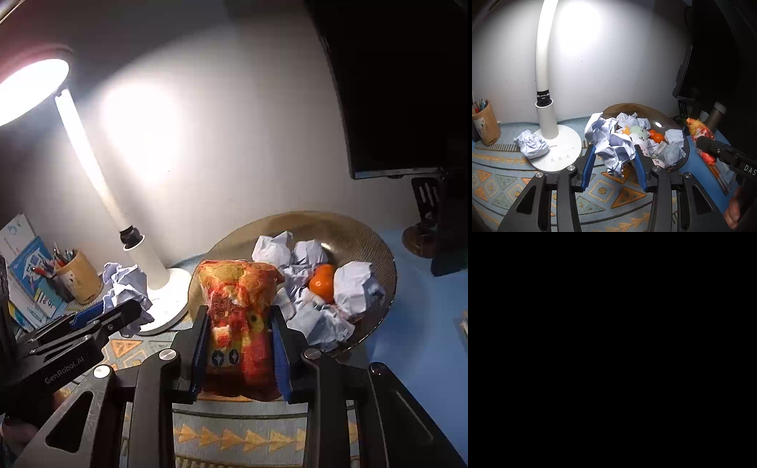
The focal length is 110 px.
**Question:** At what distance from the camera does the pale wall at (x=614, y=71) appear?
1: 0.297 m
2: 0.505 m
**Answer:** 1

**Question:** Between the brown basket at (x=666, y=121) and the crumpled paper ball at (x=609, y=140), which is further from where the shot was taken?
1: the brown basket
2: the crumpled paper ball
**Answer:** 1

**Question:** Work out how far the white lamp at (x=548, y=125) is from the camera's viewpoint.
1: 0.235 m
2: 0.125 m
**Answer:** 1

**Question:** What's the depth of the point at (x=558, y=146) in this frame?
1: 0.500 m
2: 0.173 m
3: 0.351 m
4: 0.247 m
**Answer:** 4

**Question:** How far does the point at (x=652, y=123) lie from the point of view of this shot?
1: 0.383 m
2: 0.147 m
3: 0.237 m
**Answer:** 1

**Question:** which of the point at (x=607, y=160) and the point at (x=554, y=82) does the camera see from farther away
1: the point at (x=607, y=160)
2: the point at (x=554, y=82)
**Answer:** 2

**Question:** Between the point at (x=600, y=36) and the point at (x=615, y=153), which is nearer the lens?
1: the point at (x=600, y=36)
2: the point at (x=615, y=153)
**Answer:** 2

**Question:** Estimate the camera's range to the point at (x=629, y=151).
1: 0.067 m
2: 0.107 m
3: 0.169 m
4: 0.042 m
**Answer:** 2

